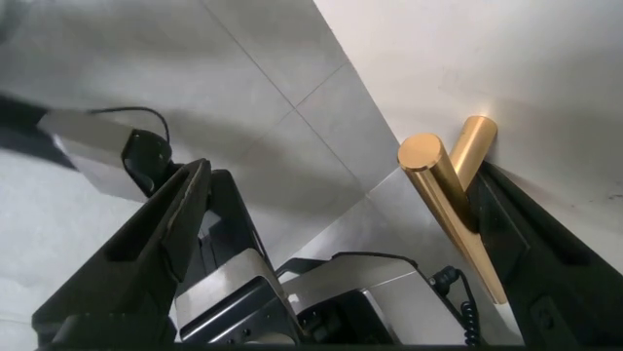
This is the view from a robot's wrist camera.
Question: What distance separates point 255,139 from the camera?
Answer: 73.5 cm.

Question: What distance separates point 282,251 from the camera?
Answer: 100.7 cm.

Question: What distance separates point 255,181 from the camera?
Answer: 81.2 cm.

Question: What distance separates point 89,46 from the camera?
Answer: 53.6 cm.

